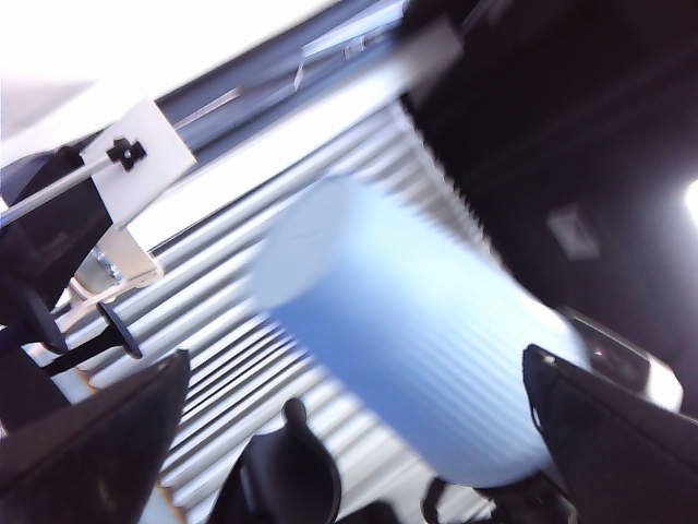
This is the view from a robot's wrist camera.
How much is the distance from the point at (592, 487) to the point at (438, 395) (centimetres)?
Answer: Around 10 cm, point to point.
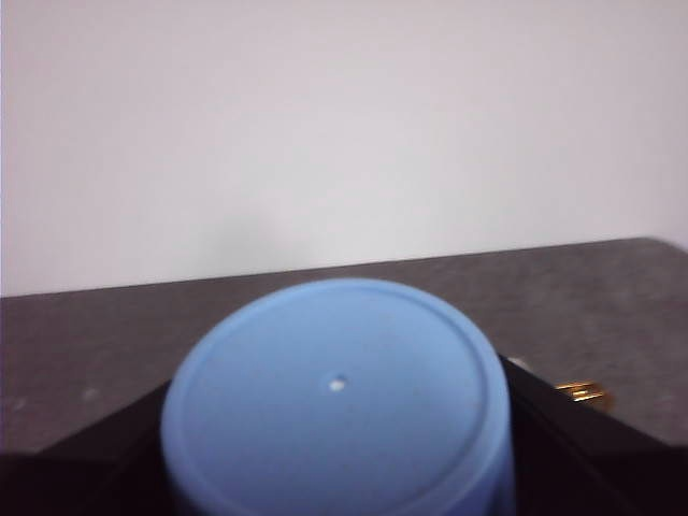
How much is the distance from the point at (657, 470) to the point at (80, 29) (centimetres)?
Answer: Around 62 cm, point to point.
